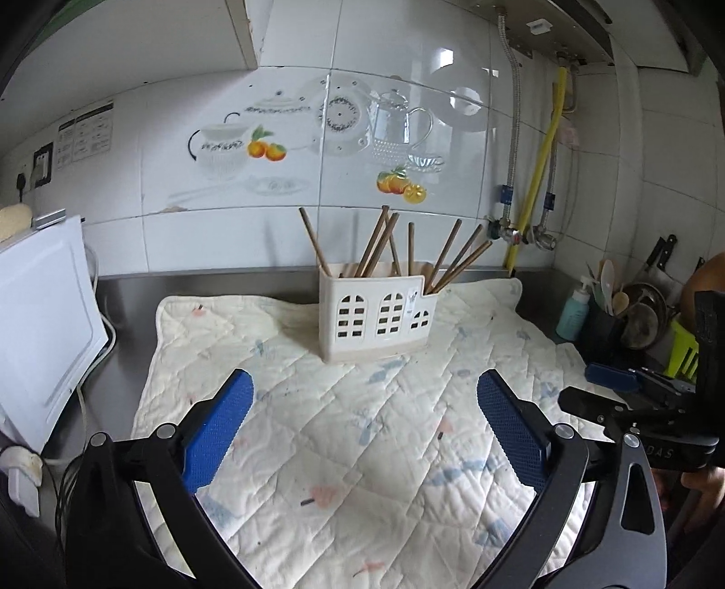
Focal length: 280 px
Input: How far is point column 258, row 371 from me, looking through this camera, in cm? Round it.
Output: The camera is 38 centimetres from point column 258, row 371.
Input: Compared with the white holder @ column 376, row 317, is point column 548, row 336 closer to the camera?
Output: Nope
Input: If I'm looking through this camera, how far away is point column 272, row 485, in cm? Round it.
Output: It's roughly 22 centimetres from the lens.
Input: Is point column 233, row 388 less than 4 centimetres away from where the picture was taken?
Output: Nope
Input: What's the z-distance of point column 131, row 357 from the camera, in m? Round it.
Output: Point column 131, row 357 sits about 0.36 metres away.
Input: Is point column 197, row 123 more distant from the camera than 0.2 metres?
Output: Yep
